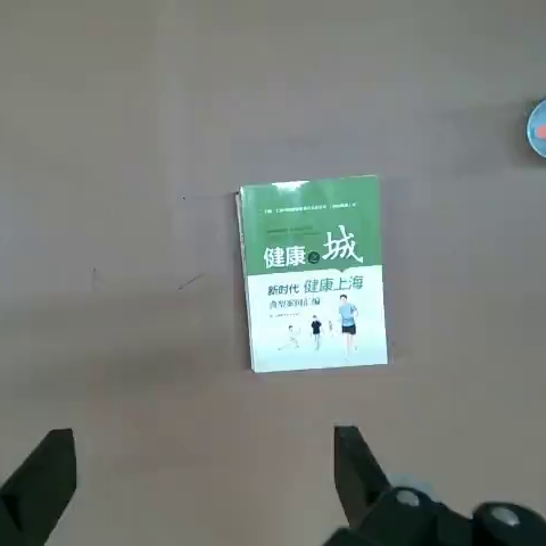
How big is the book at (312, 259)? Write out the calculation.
Actual span: about 23.8 cm
Edge pixels: (307, 181), (321, 367)
Span in pixels = sqrt((321 - 307)^2 + (367 - 181)^2) = 187 px
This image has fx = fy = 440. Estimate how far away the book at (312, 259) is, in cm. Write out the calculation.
Distance from the camera = focal length * actual span / span in pixels = 440 * 23.8 / 187 = 56.0 cm
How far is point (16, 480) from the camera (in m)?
0.108
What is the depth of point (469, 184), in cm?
59.2
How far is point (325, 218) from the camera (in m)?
0.552
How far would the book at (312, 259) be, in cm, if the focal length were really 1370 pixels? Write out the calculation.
Distance from the camera = focal length * actual span / span in pixels = 1370 * 23.8 / 187 = 174.4 cm
